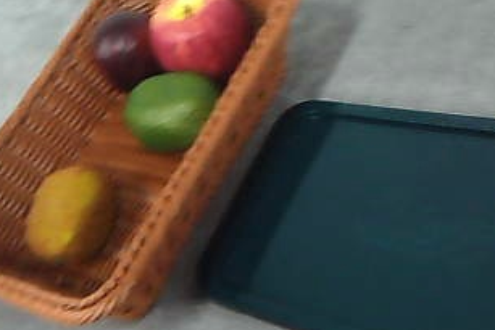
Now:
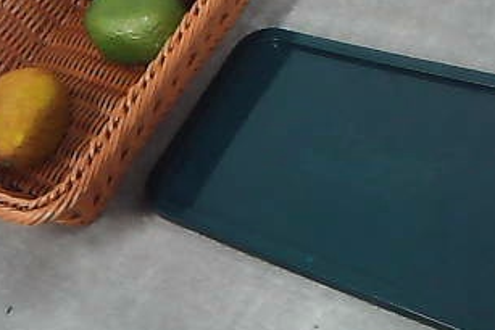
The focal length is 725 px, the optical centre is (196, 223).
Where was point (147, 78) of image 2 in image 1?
[187, 164]
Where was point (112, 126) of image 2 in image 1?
[155, 217]
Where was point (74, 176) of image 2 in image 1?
[121, 271]
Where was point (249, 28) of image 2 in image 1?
[287, 102]
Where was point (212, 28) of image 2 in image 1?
[249, 107]
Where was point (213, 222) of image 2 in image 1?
[269, 306]
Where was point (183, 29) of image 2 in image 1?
[218, 113]
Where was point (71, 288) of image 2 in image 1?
out of view
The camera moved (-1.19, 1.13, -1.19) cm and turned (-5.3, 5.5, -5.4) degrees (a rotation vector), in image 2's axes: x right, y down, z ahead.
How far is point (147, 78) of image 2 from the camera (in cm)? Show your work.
Same point in image 1: (187, 164)
Lens distortion: small
With the camera's turn undone = (187, 164) rotated by (5.3, -5.5, 5.4) degrees = (126, 91)
Shift in x = 126 - 147 = -21 px
Pixels from centre = 126 - 196 = -70 px
Depth = (focal length * move right - pixels from centre * move ahead) / shift = (725 * (-1.19) - (-70) * (-1.19)) / (-21) = (-862.75 - 83.3) / (-21) = -946.05 / (-21) = 45.0 cm
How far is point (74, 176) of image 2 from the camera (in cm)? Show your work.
Same point in image 1: (121, 271)
Lens distortion: small
With the camera's turn undone = (121, 271) rotated by (5.3, -5.5, 5.4) degrees = (49, 193)
Shift in x = 49 - 74 = -25 px
Pixels from centre = 49 - 196 = -147 px
Depth = (focal length * move right - pixels from centre * move ahead) / shift = (725 * (-1.19) - (-147) * (-1.19)) / (-25) = (-862.75 - 174.93) / (-25) = -1037.68 / (-25) = 41.5 cm
